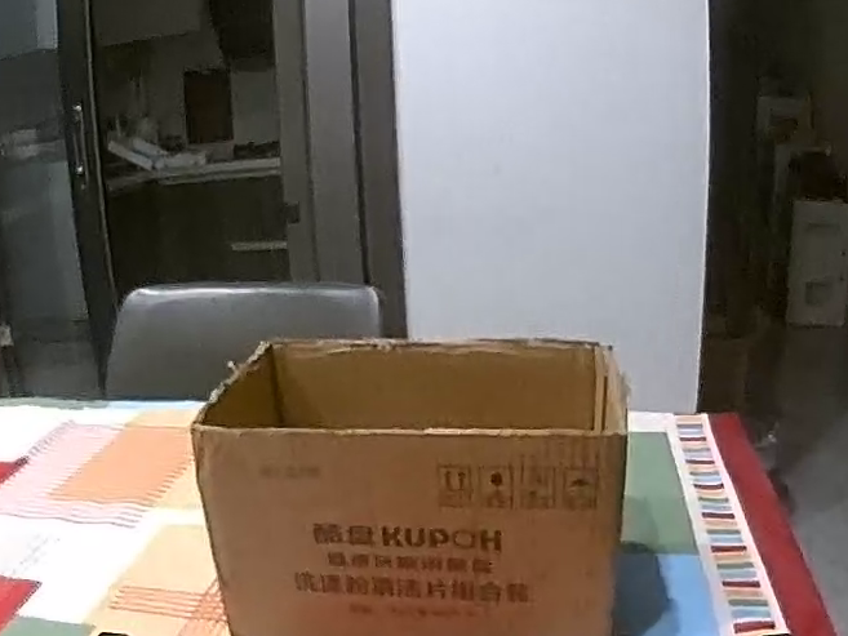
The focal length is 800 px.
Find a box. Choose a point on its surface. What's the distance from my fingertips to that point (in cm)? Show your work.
Where the fingertips would meet: pixel (451, 631), depth ≈ 12.9 cm
Box: pixel (393, 493), depth ≈ 41.5 cm
Forward = object depth − fingertip depth = 41.5 − 12.9 = 28.6 cm
Right of the fingertips ≈ -2.8 cm
Down from the fingertips ≈ 0.6 cm
Distance = √(forward² + right² + down²) = √(28.6² + (-2.8)² + 0.6²) = 28.7 cm
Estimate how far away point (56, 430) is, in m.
0.814
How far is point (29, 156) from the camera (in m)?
1.688
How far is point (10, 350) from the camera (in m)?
1.901
